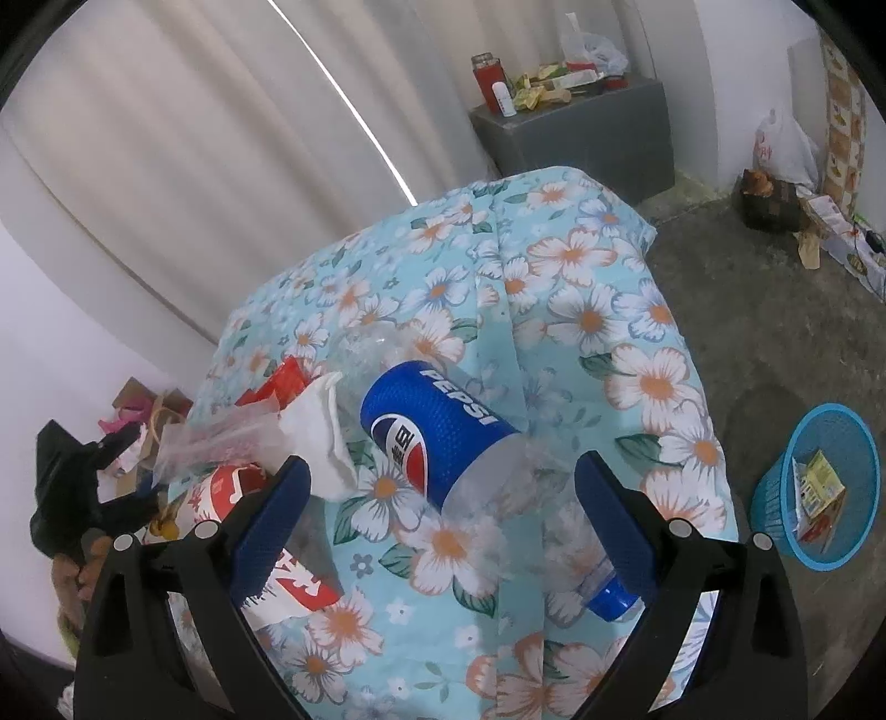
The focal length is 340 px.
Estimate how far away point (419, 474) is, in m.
0.162
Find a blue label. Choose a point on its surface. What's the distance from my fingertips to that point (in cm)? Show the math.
Where the fingertips would meet: pixel (441, 460), depth ≈ 12.9 cm
Blue label: pixel (426, 423), depth ≈ 16.7 cm
Ahead = object depth - fingertip depth = 16.7 - 12.9 = 3.8 cm
Right of the fingertips ≈ -0.7 cm
Down from the fingertips ≈ -0.8 cm
Straight-line distance = √(ahead² + right² + down²) = √(3.8² + (-0.7)² + (-0.8)²) = 3.9 cm
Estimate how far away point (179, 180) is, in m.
0.761
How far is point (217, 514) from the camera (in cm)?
17.6
